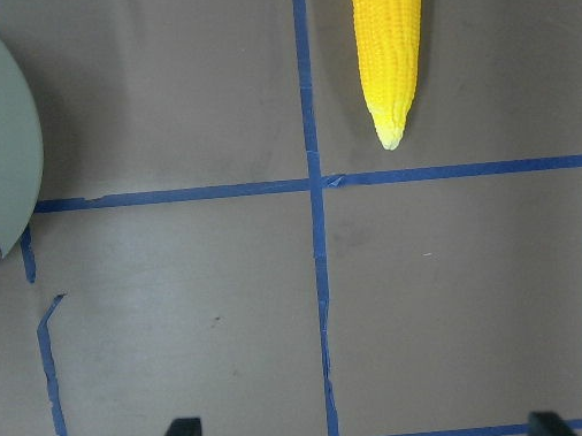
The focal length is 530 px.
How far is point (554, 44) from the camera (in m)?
0.42
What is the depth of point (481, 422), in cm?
48.3
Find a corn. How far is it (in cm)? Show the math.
Location: (385, 38)
Opposite edges: (357, 54), (419, 54)
Span in pixels = 419 − 357 = 62 px
Physical span ≈ 4.5 cm
Depth = focal length × physical span ÷ span in pixels = 530 × 4.5 ÷ 62 = 38.5 cm
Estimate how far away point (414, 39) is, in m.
0.38
